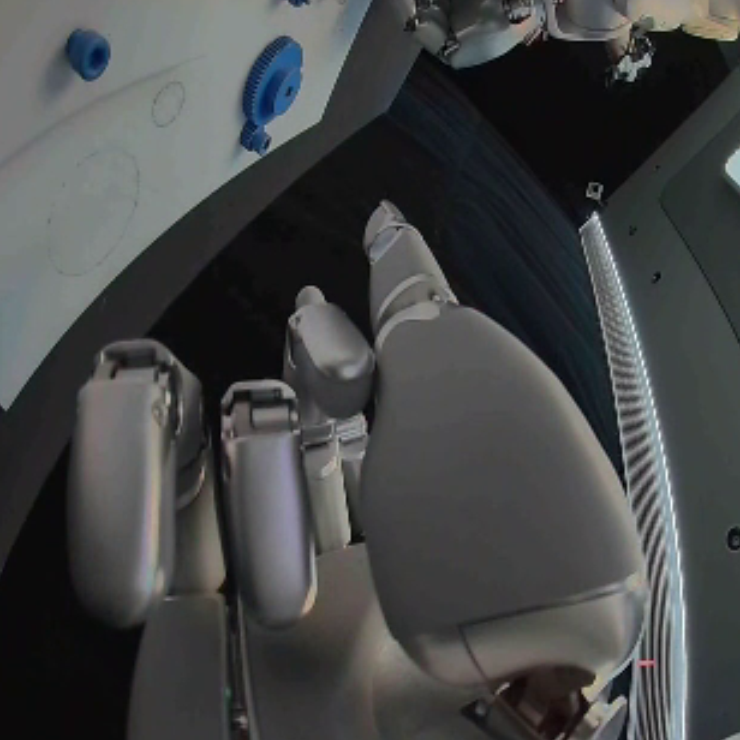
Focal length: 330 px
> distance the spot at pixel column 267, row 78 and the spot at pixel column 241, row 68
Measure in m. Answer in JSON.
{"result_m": 0.02}
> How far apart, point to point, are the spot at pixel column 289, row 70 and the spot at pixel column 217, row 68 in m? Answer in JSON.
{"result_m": 0.07}
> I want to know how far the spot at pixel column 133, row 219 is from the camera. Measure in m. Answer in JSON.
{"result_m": 0.17}
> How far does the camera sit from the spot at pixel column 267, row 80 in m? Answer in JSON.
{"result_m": 0.20}
